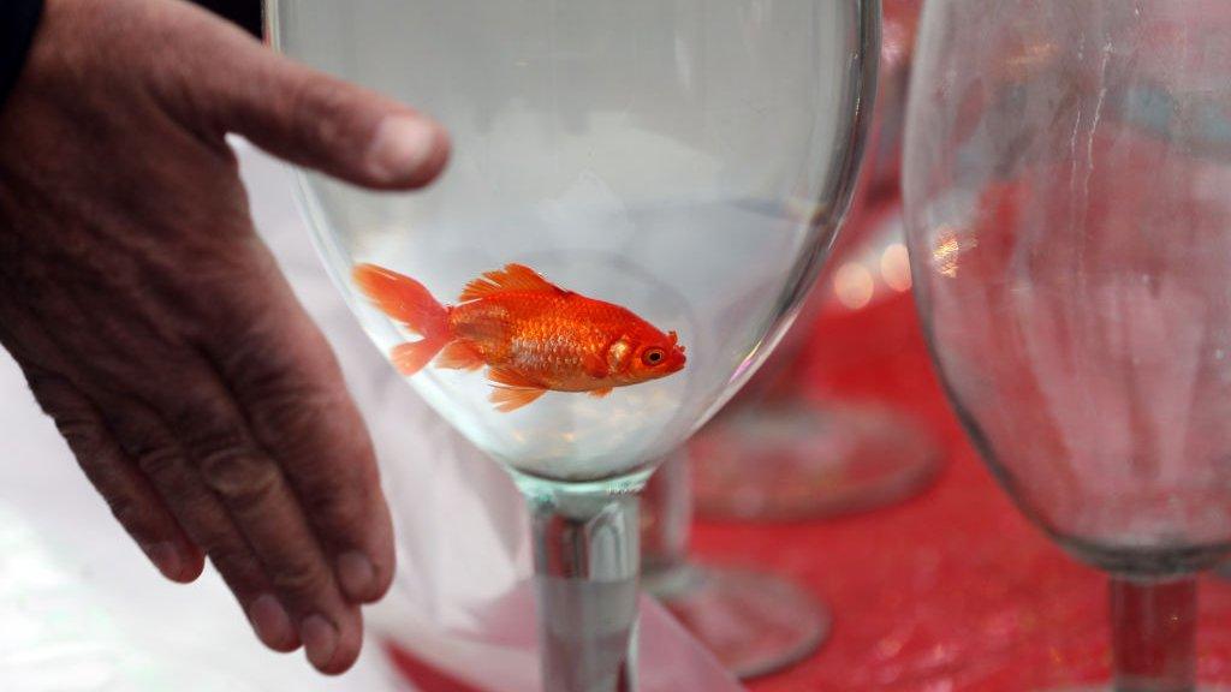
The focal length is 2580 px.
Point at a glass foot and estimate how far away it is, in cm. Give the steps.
Position in the image: (810, 460)
Endpoints: (695, 471), (938, 451)
Span in the image = √((938 - 695)² + (471 - 451)²) = 244 px
Actual span ≈ 10.5 cm
Distance from the camera = focal length · actual span / span in the image = 2580 · 10.5 / 244 = 111.0 cm
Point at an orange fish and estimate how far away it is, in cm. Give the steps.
Position in the image: (523, 334)
Endpoints: (356, 282), (683, 363)
Span in the image = √((683 - 356)² + (363 - 282)²) = 337 px
Actual span ≈ 7.2 cm
Distance from the camera = focal length · actual span / span in the image = 2580 · 7.2 / 337 = 55.1 cm
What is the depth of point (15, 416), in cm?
84.1
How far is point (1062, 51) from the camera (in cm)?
62.3
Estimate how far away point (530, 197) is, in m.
0.540
